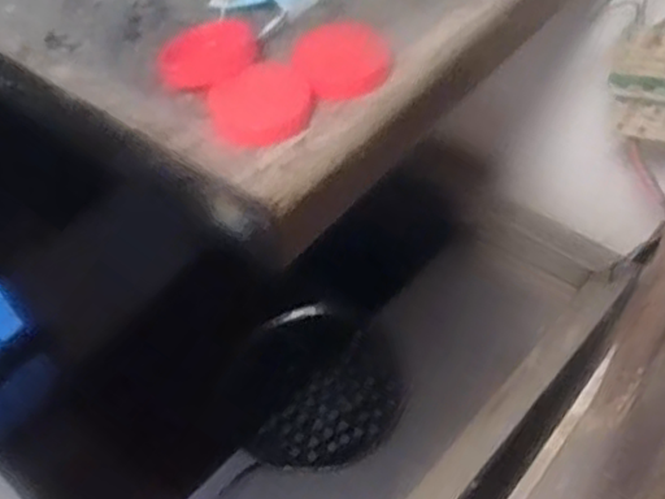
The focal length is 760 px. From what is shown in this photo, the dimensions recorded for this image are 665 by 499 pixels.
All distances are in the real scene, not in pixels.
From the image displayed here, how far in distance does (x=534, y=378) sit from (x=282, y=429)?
0.287 meters

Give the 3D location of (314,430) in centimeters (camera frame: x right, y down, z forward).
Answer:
(-2.0, 20.7, 85.6)

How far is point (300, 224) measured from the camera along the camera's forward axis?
49.8 centimetres

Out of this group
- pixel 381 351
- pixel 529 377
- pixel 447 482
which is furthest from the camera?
pixel 381 351

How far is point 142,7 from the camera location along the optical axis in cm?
64.1

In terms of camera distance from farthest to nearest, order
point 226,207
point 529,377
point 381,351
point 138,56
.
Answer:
1. point 381,351
2. point 529,377
3. point 138,56
4. point 226,207

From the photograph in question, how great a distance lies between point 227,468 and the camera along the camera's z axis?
0.819m

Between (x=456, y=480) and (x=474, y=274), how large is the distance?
0.297 meters

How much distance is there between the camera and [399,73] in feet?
1.775

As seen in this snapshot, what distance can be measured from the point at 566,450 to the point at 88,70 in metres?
0.538

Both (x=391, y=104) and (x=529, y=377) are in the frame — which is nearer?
(x=391, y=104)

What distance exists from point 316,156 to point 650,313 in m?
0.301

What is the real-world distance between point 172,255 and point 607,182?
1247 millimetres

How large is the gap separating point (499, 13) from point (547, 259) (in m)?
0.450

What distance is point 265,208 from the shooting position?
471mm

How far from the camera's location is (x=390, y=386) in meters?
0.891

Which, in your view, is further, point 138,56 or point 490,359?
point 490,359

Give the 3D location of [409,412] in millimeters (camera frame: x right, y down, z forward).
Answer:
(89, 187, 861)

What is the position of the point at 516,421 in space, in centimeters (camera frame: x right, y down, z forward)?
(19.3, 18.1, 78.5)

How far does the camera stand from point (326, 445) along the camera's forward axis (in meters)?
0.844

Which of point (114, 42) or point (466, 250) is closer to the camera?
point (114, 42)

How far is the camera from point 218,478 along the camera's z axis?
809mm

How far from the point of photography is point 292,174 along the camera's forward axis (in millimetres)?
485
